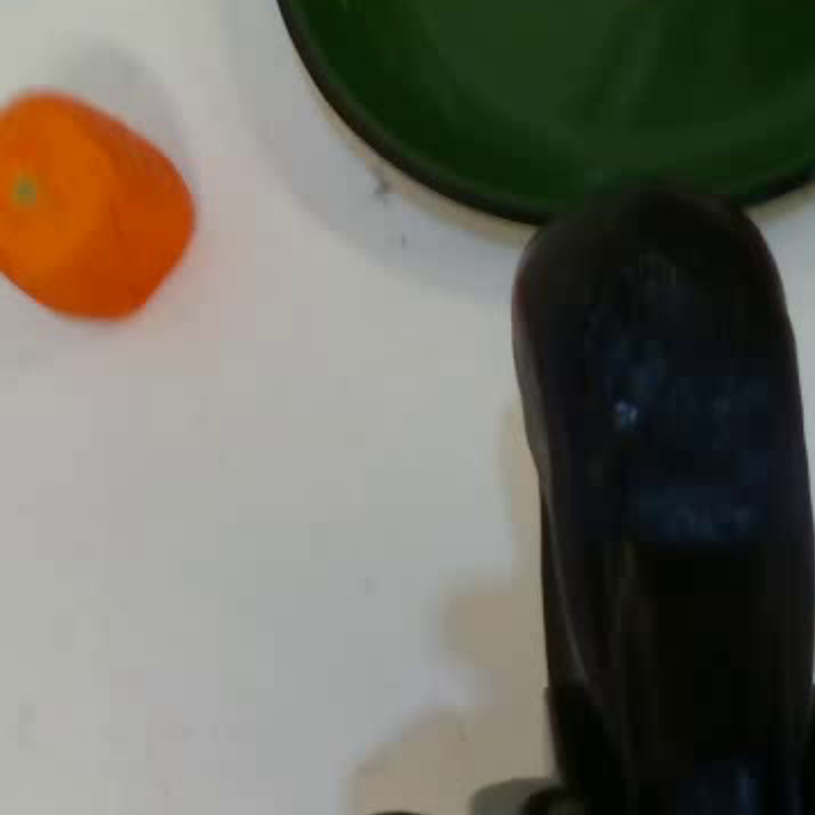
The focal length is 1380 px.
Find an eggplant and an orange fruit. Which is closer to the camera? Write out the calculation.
Eggplant: pixel (676, 526), depth ≈ 15.8 cm
Orange fruit: pixel (74, 202), depth ≈ 39.8 cm
Depths: 15.8 < 39.8
Answer: eggplant
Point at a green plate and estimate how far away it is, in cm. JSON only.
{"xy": [622, 92], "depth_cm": 40.1}
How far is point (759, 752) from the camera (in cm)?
15.4
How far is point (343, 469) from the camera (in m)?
0.419
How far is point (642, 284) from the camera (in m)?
0.163
